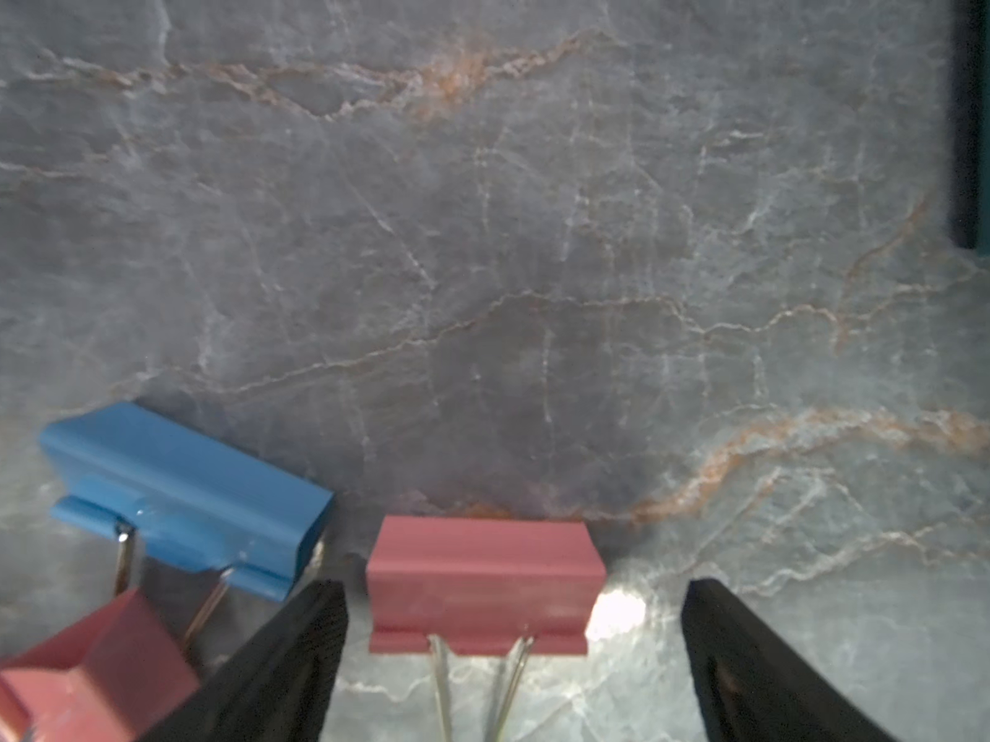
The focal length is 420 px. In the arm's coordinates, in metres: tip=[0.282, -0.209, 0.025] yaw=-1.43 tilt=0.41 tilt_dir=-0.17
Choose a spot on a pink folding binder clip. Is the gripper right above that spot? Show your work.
Pink folding binder clip: at (95, 684)
Going straight down, the gripper lands at: (506, 601)
Offset right in the image: about -0.077 m
Offset up in the image: about -0.002 m
Image right, in the arm's axes = (cos(yaw), sin(yaw)) = (cos(-1.43), sin(-1.43)) = (0.140, -0.990)
Image up, in the arm's axes = (-sin(yaw), cos(yaw)) = (0.990, 0.140)
Move = offset right * image right + offset up * image up = -0.077 * (0.140, -0.990) + (-0.002) * (0.990, 0.140) = (-0.013, 0.076) m
Target = tip + move = (0.282, -0.209) + (-0.013, 0.076) = (0.269, -0.133) m
Length of the move = sqrt((-0.013)^2 + 0.076^2) = 0.077 m
Lined up (within 0.02 m)? 0.077 >= 0.02, so no
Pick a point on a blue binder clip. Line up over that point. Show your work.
Blue binder clip: at (215, 508)
Going straight down, the gripper lands at: (506, 601)
Offset right in the image: about -0.059 m
Offset up in the image: about 0.025 m
Image right, in the arm's axes = (cos(yaw), sin(yaw)) = (cos(-1.43), sin(-1.43)) = (0.140, -0.990)
Image up, in the arm's axes = (-sin(yaw), cos(yaw)) = (0.990, 0.140)
Move = offset right * image right + offset up * image up = -0.059 * (0.140, -0.990) + 0.025 * (0.990, 0.140) = (0.016, 0.062) m
Target = tip + move = (0.282, -0.209) + (0.016, 0.062) = (0.298, -0.147) m
Length of the move = sqrt(0.016^2 + 0.062^2) = 0.064 m
Lined up before the move (within 0.02 m)? 0.064 >= 0.02, so no
